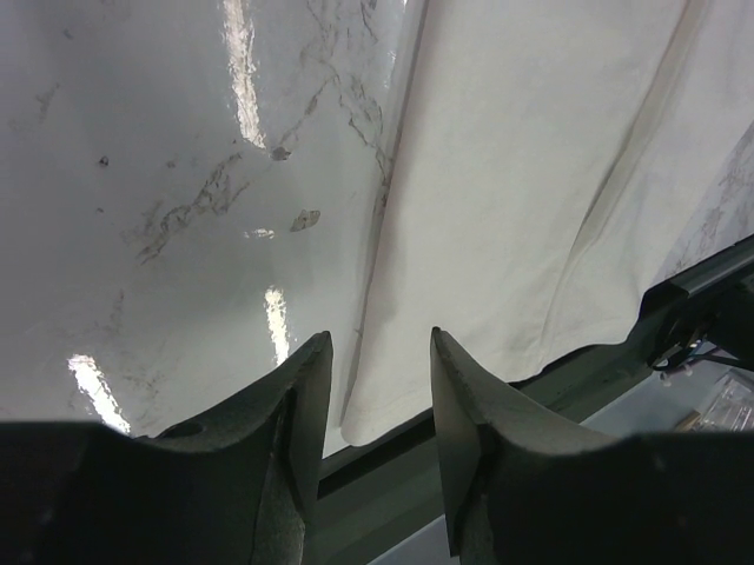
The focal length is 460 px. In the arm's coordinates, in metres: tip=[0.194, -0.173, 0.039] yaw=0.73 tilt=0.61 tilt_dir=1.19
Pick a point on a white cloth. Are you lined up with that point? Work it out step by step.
White cloth: pixel (571, 128)
Where the gripper would land if lowered straight down: (330, 289)
Error right in the image ≈ 0.120 m
Error up in the image ≈ 0.041 m
Image right, in the arm's axes = (cos(yaw), sin(yaw)) = (cos(0.73), sin(0.73)) = (0.745, 0.667)
Image up, in the arm's axes = (-sin(yaw), cos(yaw)) = (-0.667, 0.745)
Move = error right × image right + error up × image up = 0.120 × (0.745, 0.667) + 0.041 × (-0.667, 0.745) = (0.062, 0.111) m
New position = tip + move = (0.194, -0.173) + (0.062, 0.111) = (0.256, -0.062) m
Length of the move = √(0.062² + 0.111²) = 0.127 m
Lined up (within 0.02 m)? 0.127 ≥ 0.02, so no
